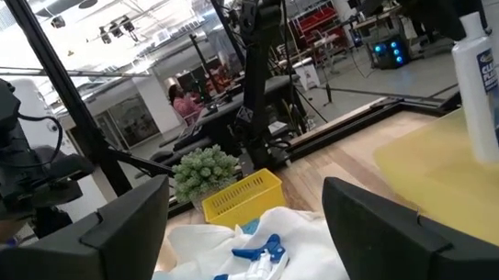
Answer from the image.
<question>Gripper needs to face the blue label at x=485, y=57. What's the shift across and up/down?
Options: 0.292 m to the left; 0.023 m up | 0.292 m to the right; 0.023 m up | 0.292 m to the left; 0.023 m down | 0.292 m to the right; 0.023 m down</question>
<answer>0.292 m to the right; 0.023 m up</answer>
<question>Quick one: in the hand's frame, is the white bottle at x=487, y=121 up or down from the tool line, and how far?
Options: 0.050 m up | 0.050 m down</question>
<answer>0.050 m down</answer>
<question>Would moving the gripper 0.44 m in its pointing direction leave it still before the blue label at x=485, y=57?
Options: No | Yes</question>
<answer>No</answer>
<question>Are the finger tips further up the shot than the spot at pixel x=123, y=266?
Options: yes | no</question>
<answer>yes</answer>
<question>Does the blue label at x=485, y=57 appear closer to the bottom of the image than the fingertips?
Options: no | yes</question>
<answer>no</answer>
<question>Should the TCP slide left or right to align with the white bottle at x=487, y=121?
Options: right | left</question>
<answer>right</answer>
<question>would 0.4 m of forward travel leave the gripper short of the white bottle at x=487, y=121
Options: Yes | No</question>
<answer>No</answer>
